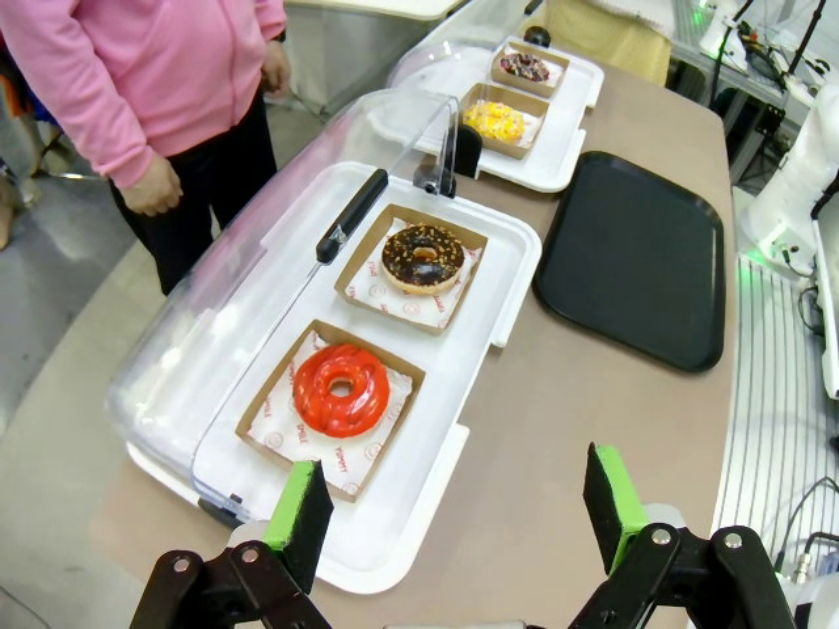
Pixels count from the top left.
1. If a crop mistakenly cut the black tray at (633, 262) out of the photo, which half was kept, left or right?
Left
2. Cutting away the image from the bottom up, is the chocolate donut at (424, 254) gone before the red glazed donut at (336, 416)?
No
